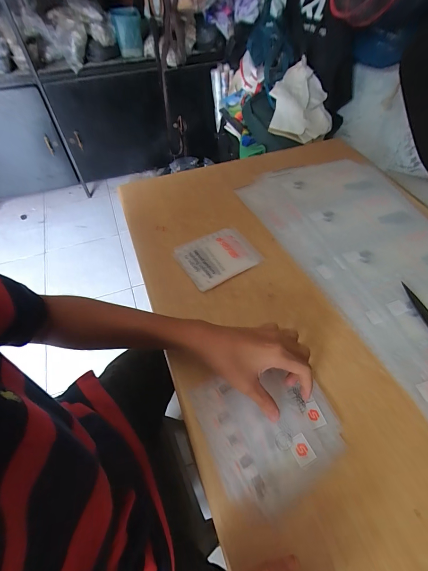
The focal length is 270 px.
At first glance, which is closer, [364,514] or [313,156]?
[364,514]

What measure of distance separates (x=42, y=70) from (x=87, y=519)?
5.610ft

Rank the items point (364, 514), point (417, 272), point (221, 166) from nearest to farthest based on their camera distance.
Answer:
point (364, 514) → point (417, 272) → point (221, 166)

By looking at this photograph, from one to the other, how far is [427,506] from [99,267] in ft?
4.973

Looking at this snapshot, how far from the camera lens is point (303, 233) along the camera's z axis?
19.99 inches

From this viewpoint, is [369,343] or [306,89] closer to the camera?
[369,343]

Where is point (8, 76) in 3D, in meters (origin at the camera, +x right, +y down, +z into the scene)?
(-0.855, -0.867, 1.140)

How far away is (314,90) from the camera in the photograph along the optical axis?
1.103 meters

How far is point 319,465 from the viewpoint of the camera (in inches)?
11.70

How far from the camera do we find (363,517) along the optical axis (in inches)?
10.75

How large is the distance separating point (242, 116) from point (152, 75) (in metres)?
0.492

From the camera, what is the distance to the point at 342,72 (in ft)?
3.174

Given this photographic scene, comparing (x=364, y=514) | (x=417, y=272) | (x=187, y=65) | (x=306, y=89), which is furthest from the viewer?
(x=187, y=65)

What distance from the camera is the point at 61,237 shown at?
5.160 ft

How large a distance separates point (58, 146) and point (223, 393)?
1635 millimetres

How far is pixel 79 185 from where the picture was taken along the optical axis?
5.611 feet

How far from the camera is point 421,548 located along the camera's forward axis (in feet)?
0.850

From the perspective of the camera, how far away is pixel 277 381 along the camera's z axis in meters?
0.345

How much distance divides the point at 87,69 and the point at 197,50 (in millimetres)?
518

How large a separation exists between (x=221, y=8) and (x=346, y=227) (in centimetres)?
141.7

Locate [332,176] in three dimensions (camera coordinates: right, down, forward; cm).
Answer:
(26.5, -24.5, 61.3)

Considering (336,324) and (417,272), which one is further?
(417,272)

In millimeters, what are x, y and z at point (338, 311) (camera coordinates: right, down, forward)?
(189, 39, 418)
